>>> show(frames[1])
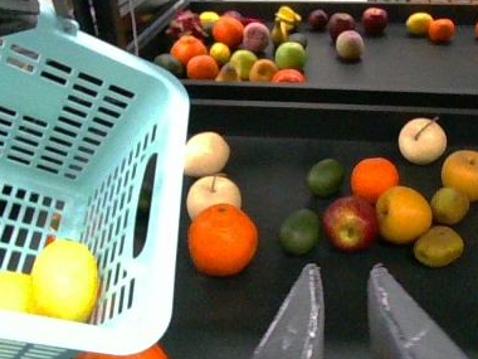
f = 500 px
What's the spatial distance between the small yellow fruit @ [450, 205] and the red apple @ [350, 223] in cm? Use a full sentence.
The distance from the small yellow fruit @ [450, 205] to the red apple @ [350, 223] is 17.6 centimetres.

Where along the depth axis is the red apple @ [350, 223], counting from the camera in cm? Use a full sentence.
Seen from the camera, the red apple @ [350, 223] lies at a depth of 70.7 centimetres.

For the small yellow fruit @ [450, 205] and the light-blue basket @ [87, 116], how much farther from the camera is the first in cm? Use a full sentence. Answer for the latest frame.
Relative to the camera, the small yellow fruit @ [450, 205] is deeper than the light-blue basket @ [87, 116] by 21.1 centimetres.

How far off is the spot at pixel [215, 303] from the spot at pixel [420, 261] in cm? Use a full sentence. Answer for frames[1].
The 3D distance between the spot at pixel [420, 261] and the spot at pixel [215, 303] comes to 29.5 centimetres.

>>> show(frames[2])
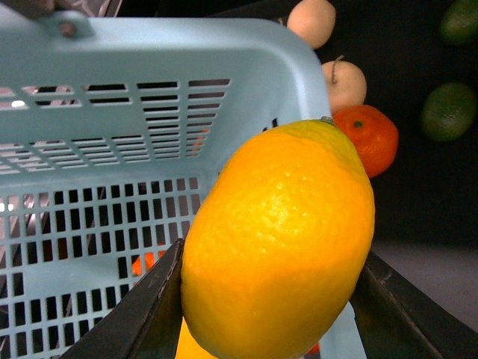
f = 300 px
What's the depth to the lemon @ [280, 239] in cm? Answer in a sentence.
The distance between the camera and the lemon @ [280, 239] comes out to 7.0 centimetres.

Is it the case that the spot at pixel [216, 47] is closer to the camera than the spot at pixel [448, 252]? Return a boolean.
True

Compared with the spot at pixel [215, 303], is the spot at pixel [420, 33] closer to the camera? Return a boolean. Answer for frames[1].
False

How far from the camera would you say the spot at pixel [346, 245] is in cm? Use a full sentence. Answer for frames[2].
The z-distance from the camera to the spot at pixel [346, 245] is 7.2 centimetres.

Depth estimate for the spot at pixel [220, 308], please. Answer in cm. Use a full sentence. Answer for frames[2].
The spot at pixel [220, 308] appears at a camera distance of 7.3 centimetres.

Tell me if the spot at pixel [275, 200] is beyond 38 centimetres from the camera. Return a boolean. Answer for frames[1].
True

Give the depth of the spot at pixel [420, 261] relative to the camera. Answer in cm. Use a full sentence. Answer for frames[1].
The z-distance from the camera to the spot at pixel [420, 261] is 69.8 centimetres.

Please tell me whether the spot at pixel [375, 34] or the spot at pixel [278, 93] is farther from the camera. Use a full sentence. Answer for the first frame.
Seen from the camera, of the spot at pixel [375, 34] and the spot at pixel [278, 93] the further one is the spot at pixel [375, 34].

